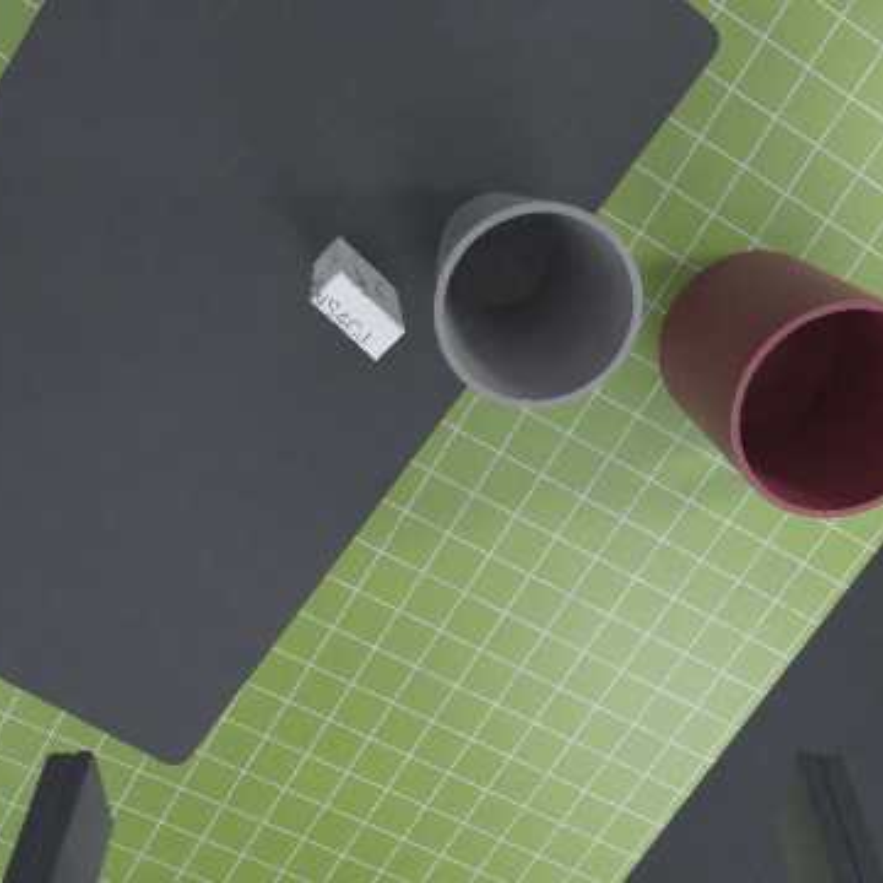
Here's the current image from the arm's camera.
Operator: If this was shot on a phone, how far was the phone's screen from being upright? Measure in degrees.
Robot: around 69°
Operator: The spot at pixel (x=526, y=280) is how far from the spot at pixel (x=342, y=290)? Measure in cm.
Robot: around 10 centimetres
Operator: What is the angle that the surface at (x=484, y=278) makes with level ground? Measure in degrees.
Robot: around 0°
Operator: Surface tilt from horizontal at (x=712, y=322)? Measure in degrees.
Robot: around 90°
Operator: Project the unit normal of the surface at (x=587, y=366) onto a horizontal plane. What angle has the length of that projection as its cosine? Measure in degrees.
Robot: around 7°
